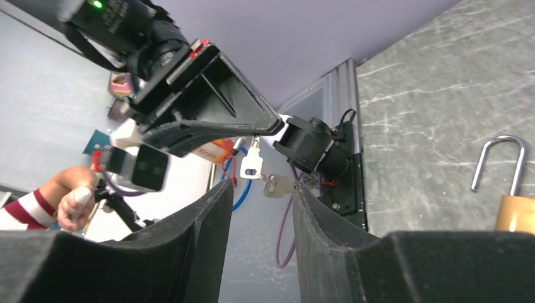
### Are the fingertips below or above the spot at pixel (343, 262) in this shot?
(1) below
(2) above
2

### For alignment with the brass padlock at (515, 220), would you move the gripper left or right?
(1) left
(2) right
2

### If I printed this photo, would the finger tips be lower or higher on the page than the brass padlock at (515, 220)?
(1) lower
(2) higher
2

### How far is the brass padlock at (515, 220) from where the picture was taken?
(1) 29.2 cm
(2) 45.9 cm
1

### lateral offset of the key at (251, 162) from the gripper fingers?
Left: 0.9 cm.

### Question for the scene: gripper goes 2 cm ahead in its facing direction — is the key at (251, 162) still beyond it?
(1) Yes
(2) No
1

